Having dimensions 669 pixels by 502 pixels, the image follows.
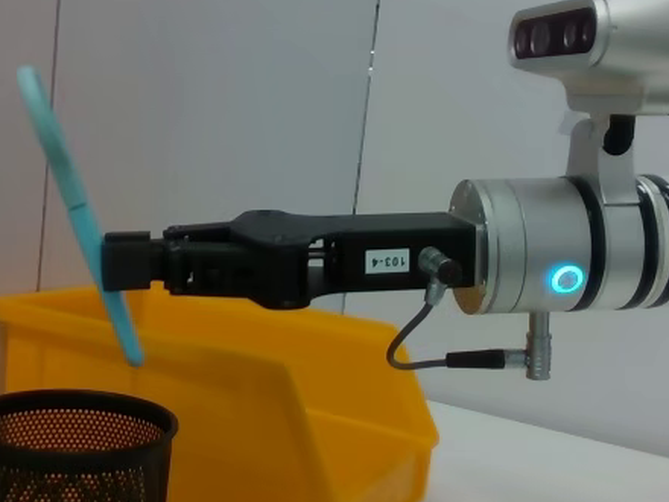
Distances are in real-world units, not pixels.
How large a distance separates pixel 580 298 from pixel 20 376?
0.297 metres

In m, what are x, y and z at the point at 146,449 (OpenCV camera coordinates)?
(-0.069, 0.073, 0.342)

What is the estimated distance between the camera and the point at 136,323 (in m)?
0.613

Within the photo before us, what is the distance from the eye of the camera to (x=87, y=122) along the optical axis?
55.3cm

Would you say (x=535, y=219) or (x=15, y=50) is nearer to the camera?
(x=535, y=219)

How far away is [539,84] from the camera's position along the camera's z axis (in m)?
0.826

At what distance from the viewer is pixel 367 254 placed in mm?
403

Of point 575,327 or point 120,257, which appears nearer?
point 120,257

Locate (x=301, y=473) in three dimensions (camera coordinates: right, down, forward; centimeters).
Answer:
(-1.5, 10.2, 42.2)

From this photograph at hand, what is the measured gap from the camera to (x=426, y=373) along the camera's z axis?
884mm

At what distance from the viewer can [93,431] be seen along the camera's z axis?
1.313 feet

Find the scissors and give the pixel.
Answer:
(76, 213)

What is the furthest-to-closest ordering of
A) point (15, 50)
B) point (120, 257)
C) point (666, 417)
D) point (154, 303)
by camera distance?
point (666, 417), point (154, 303), point (15, 50), point (120, 257)

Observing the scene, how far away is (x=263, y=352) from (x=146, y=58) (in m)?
0.202

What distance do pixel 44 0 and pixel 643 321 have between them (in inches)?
21.64

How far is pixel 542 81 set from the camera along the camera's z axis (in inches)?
32.44

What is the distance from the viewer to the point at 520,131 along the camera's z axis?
835mm

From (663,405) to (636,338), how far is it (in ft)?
0.197

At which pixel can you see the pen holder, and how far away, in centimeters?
(67, 499), 33.0 centimeters
